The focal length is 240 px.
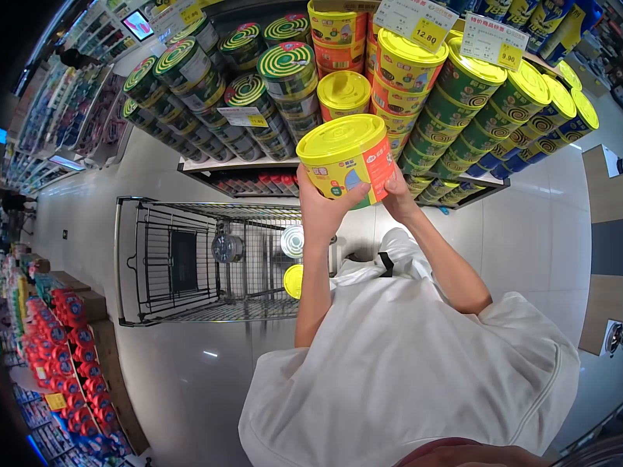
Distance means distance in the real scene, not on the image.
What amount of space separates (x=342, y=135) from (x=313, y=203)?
0.358ft

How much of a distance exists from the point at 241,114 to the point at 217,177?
0.781m

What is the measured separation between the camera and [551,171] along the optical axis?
4.792 feet

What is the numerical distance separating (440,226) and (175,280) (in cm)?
163.2

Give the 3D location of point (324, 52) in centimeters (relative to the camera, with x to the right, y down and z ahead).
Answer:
(1.6, -46.7, 48.5)

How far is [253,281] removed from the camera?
1.737 metres

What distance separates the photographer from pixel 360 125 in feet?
1.082

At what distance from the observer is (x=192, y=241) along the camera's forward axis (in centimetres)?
102.2

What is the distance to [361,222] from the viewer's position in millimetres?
1567

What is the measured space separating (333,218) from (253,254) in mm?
1481

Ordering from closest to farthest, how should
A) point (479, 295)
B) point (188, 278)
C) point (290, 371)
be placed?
1. point (290, 371)
2. point (479, 295)
3. point (188, 278)

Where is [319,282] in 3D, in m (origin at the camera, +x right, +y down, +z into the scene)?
(0.012, 0.078, 0.377)

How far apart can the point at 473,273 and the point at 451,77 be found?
1.304 ft

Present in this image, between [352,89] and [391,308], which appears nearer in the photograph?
[391,308]

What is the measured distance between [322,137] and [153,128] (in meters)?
0.730

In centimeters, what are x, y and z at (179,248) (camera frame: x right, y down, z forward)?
(-58.7, 5.9, 94.5)

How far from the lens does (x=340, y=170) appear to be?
310mm

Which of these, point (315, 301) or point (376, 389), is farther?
point (315, 301)

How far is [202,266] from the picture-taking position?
1.078m

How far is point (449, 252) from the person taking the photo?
0.378 metres

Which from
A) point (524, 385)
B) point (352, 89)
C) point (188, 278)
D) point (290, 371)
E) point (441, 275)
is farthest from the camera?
point (188, 278)

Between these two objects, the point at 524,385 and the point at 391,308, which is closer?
the point at 524,385

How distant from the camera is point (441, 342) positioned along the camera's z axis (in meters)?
0.245
